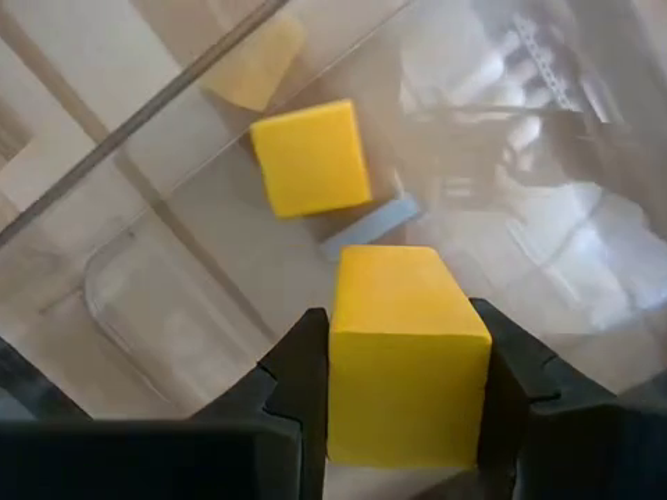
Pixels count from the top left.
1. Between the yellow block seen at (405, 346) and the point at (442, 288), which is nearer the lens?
The yellow block seen at (405, 346).
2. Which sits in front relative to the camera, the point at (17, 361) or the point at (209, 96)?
The point at (209, 96).
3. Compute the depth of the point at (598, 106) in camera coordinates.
15.1 centimeters.
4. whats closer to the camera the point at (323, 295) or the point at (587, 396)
The point at (587, 396).
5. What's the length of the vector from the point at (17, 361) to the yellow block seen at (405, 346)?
20.0 centimeters.
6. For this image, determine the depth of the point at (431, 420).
7.6 centimeters.
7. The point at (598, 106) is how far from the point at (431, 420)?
13.1 centimeters.
